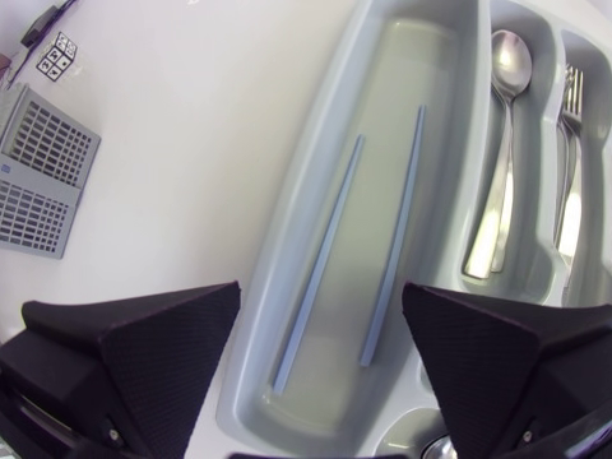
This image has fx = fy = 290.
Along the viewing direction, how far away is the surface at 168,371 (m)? 0.066 metres
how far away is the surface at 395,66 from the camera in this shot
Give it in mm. 192 millimetres
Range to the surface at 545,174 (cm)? 13.6 centimetres
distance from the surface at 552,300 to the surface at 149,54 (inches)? 17.0 inches
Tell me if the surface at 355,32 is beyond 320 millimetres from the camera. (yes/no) no
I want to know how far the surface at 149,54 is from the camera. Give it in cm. 26.5 centimetres
